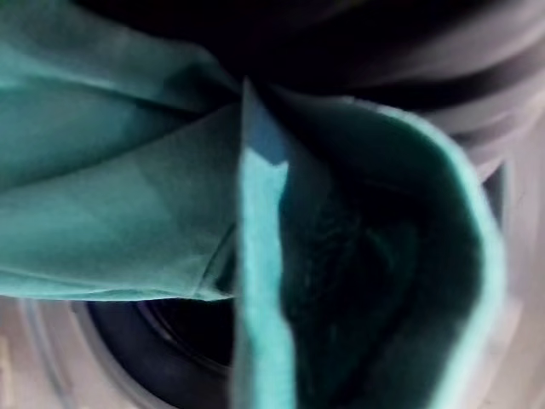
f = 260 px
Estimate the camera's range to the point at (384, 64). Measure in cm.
7.8

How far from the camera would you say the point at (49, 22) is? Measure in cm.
8.5

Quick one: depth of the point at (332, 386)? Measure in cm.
6.6

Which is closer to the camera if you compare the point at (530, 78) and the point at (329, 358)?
point at (329, 358)

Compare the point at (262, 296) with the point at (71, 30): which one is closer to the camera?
point at (262, 296)

